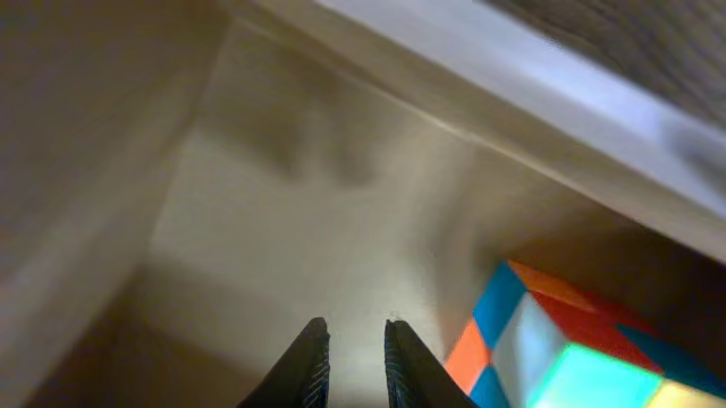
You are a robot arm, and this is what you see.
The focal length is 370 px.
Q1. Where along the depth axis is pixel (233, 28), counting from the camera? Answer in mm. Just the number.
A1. 121

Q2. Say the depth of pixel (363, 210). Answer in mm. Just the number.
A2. 132

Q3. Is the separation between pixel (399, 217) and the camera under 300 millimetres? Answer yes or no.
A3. Yes

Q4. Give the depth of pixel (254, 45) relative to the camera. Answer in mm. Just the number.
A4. 122

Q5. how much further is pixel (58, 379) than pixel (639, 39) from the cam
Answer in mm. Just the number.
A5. 42

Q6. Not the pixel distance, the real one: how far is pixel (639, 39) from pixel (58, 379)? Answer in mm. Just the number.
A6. 255

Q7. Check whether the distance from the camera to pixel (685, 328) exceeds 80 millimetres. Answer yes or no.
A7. Yes

